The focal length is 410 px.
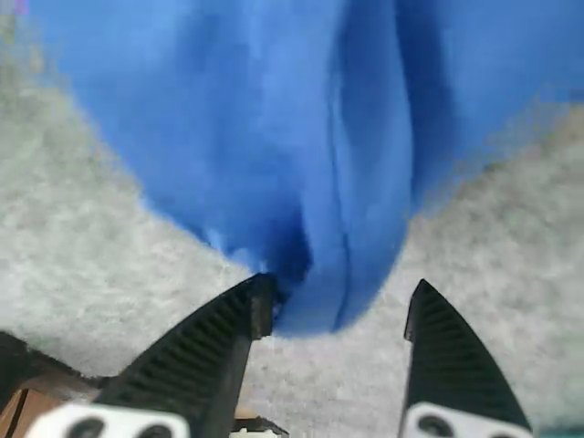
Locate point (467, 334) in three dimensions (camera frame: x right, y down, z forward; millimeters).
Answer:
(40, 28, 100)

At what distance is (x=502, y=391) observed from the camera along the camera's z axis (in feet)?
0.271

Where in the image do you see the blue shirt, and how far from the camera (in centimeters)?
(274,118), 12.0 centimeters

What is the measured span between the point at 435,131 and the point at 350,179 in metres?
0.028

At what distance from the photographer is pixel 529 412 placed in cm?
20.2

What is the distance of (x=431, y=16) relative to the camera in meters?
0.102

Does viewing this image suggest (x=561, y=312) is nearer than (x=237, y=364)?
No

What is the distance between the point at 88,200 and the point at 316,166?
0.275 ft

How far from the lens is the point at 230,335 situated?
10.3 centimetres

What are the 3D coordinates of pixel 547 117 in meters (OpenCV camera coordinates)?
(0.068, -0.028, 0.114)

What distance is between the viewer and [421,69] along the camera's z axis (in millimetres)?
110

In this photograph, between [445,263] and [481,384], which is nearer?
[481,384]

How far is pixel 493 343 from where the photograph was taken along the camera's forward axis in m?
0.173

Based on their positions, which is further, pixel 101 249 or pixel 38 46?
pixel 101 249

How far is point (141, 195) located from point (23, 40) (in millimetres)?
56

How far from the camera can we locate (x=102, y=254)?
0.538 ft

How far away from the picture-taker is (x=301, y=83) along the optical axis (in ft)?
0.370

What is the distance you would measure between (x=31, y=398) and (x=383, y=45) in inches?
11.06
